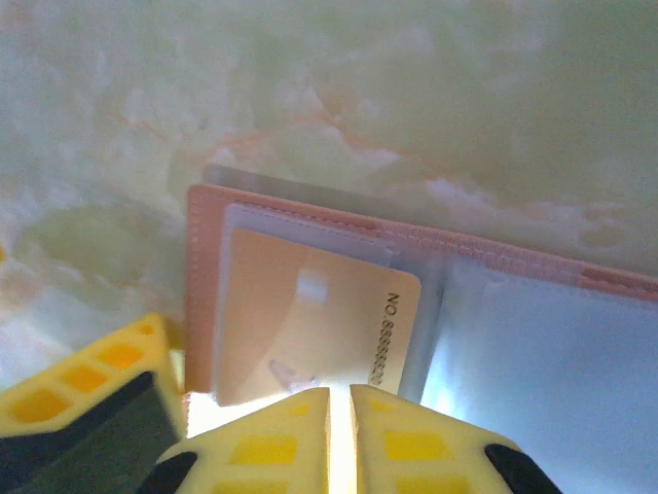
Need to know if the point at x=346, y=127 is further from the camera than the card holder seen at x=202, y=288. No
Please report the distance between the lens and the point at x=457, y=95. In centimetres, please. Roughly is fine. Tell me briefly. Roughly 9 centimeters from the viewpoint.
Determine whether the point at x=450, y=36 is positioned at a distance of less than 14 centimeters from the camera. Yes
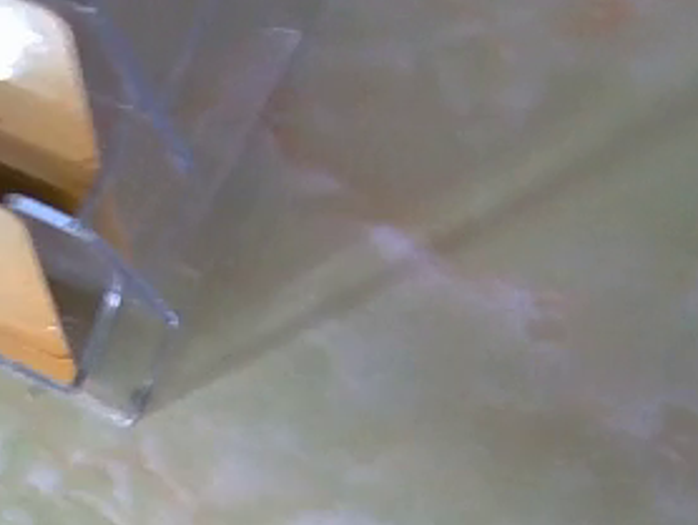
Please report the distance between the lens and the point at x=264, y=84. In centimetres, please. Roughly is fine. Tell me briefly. Roughly 19 centimeters from the viewpoint.
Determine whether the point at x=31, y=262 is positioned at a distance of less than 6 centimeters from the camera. No
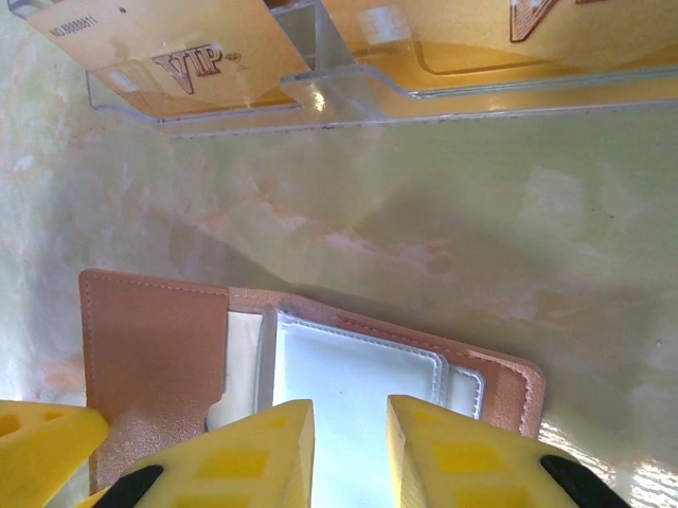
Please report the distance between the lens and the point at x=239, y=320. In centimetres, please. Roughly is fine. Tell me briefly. Roughly 14 centimeters from the viewpoint.
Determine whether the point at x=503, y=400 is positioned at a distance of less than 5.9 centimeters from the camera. No
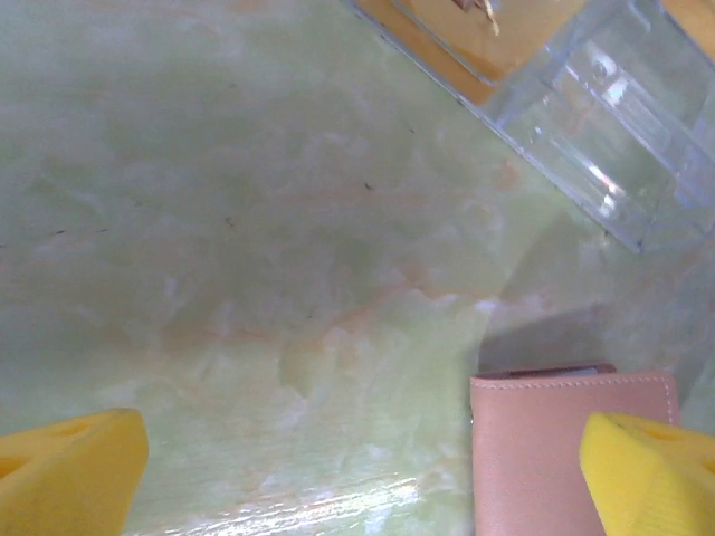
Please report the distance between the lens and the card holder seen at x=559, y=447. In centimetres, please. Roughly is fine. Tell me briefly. Roughly 17 centimeters from the viewpoint.
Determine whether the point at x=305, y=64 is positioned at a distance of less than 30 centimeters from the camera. Yes
